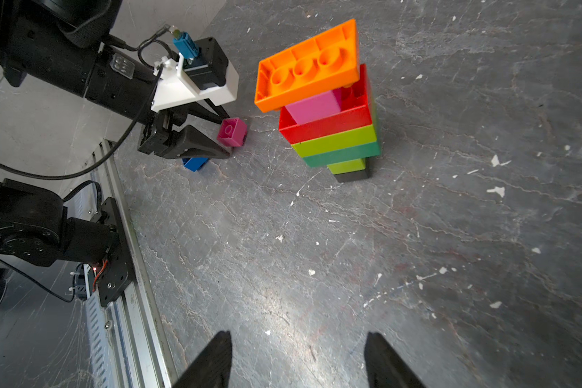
The wide orange brick at (309, 65) is located 13.4 centimeters from the end effector's fingertips.
